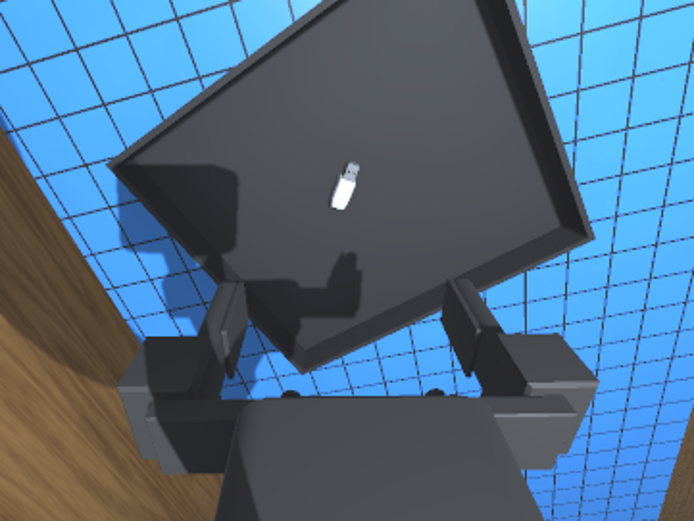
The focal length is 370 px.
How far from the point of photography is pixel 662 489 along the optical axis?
0.526 meters

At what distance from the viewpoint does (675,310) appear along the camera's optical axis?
1.206 feet

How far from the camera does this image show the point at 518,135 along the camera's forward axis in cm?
26.9

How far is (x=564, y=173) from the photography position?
0.263m

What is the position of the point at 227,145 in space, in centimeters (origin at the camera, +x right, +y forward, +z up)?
(-8.7, 25.9, 8.4)

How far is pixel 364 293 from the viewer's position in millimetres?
335

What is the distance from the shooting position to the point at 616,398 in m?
0.429

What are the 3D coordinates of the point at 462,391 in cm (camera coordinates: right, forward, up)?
(11.9, 41.2, -13.5)

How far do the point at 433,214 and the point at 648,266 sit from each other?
0.654 feet

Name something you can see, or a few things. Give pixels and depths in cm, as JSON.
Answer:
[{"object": "tray", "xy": [412, 131], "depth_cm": 26.3}, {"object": "plug", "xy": [345, 187], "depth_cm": 27.0}]

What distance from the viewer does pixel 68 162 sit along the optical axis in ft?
0.857

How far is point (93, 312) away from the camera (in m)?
0.651
